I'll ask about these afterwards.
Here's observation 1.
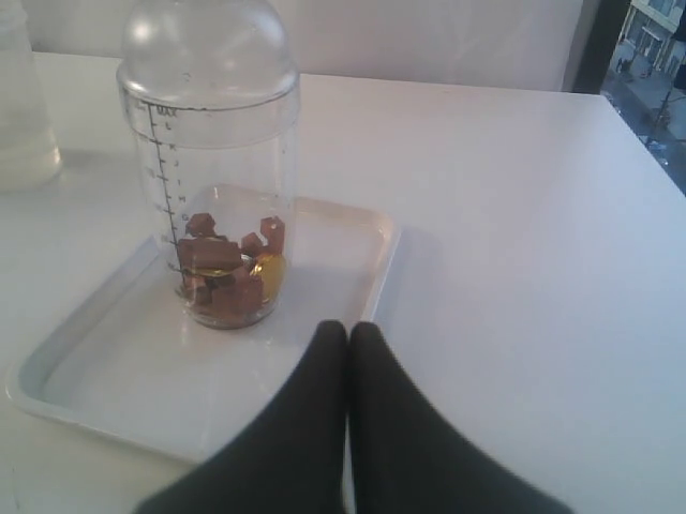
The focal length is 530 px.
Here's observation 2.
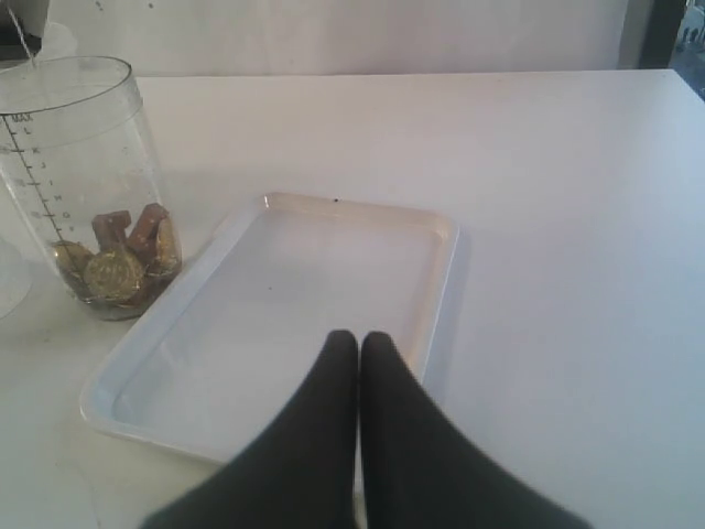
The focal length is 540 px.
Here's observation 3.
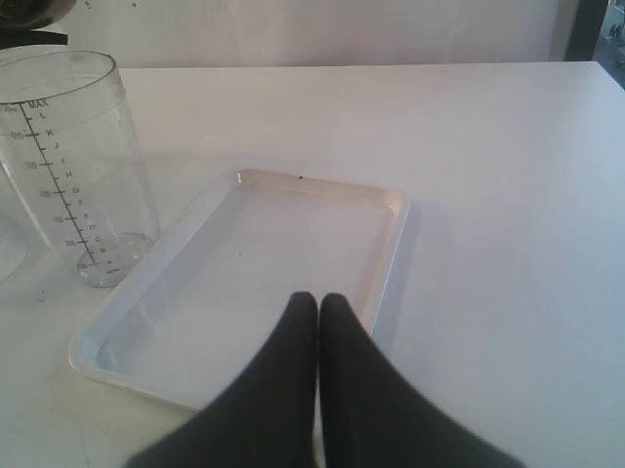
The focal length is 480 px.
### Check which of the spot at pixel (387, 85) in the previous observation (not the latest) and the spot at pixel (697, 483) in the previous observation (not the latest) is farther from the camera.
The spot at pixel (387, 85) in the previous observation (not the latest)

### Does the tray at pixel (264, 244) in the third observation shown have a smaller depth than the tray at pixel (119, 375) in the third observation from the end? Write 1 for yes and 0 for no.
0

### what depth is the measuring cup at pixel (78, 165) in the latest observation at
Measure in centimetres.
28.1 cm

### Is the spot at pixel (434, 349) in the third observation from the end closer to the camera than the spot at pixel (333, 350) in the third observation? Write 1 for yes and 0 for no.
0

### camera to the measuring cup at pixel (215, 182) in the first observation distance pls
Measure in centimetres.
26.2 cm

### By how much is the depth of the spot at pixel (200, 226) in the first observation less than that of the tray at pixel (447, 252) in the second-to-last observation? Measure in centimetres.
9.0 cm

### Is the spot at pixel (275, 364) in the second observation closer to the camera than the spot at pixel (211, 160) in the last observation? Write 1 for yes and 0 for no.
1

